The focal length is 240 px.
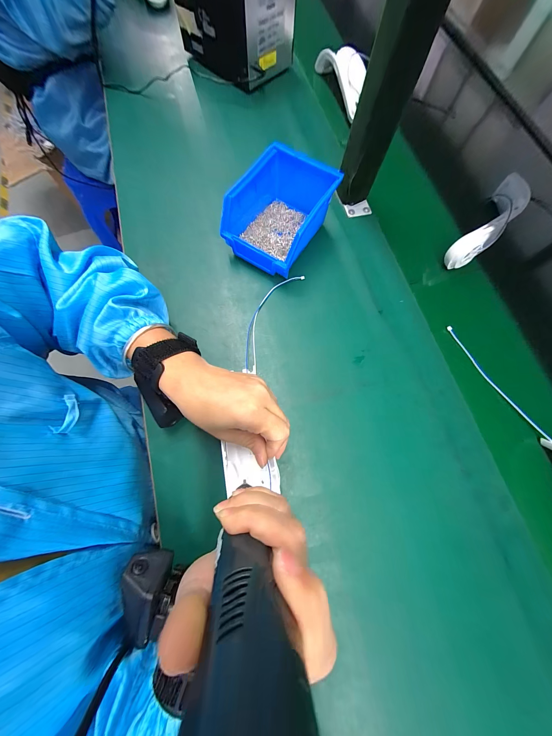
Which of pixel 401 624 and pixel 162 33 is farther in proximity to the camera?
pixel 162 33

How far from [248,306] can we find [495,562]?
0.406 metres

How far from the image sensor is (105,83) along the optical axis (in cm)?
43.6

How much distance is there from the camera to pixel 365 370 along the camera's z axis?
309 millimetres

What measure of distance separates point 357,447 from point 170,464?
0.220m

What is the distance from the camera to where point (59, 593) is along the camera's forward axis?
6.02 inches

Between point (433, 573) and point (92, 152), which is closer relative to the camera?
point (433, 573)

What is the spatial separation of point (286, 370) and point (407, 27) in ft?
1.190

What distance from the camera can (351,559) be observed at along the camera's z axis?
0.252 metres

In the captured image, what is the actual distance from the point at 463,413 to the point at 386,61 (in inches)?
16.05

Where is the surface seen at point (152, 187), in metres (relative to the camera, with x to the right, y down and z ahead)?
(-0.218, -0.317, 0.418)

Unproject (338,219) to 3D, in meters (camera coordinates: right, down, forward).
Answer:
(0.100, -0.238, 0.381)

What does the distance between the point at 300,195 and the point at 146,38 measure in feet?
1.725

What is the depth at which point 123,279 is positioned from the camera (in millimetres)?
225

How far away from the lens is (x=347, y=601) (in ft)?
0.793

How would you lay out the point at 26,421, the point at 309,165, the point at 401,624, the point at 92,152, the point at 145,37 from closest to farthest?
the point at 26,421, the point at 401,624, the point at 309,165, the point at 145,37, the point at 92,152

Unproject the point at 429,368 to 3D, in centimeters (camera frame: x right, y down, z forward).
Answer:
(19.7, 0.1, 30.6)

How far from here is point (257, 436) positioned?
225mm

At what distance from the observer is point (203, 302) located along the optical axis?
327mm

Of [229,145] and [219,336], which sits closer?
[219,336]

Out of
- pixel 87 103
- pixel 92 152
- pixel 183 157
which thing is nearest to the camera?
pixel 183 157

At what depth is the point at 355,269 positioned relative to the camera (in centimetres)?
35.3

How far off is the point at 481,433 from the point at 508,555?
4.92 inches
